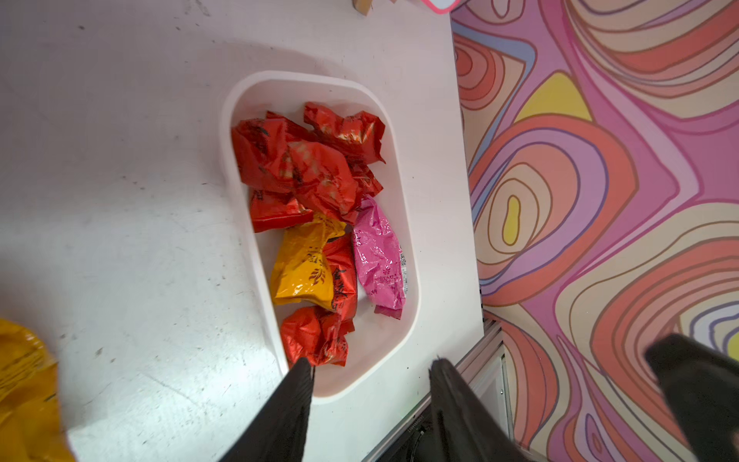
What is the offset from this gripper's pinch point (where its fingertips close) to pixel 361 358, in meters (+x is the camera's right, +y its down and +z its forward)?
(-0.009, 0.073, 0.164)

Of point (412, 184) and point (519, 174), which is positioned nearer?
point (412, 184)

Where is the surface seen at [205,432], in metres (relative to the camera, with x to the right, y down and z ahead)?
(-0.132, 0.154, 0.206)

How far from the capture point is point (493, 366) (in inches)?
21.36

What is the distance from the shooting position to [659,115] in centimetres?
35.3

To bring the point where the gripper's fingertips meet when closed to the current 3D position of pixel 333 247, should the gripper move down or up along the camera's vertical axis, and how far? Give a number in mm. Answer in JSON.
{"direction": "up", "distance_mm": 31}

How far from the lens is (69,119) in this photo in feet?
0.535

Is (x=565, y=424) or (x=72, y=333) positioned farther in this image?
(x=565, y=424)

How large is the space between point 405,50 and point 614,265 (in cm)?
45.5

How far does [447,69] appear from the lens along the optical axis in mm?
457

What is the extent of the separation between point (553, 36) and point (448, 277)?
41.1 cm

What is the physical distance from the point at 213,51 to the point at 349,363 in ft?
0.952

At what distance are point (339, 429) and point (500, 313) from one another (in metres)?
0.429

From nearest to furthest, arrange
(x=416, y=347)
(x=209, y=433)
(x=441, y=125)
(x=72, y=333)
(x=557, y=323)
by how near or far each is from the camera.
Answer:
(x=72, y=333)
(x=209, y=433)
(x=416, y=347)
(x=441, y=125)
(x=557, y=323)

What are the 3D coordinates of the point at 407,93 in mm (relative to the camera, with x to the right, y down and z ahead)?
(56, -187, 385)

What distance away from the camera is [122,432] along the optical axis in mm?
175

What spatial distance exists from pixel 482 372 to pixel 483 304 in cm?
14.1

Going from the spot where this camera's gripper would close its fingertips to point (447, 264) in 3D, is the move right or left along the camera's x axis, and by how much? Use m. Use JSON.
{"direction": "right", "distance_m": 0.130}

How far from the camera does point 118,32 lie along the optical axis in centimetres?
17.9

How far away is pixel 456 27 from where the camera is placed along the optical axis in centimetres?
53.8

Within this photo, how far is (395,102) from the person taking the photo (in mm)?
366

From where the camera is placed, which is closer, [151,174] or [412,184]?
[151,174]

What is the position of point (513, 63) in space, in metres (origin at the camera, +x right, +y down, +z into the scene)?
(0.262, -0.282, 0.473)

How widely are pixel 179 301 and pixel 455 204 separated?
1.342 ft

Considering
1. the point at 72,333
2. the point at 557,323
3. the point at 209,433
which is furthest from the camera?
the point at 557,323

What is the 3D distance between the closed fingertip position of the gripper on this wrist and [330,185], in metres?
0.136

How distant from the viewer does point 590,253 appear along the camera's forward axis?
432mm
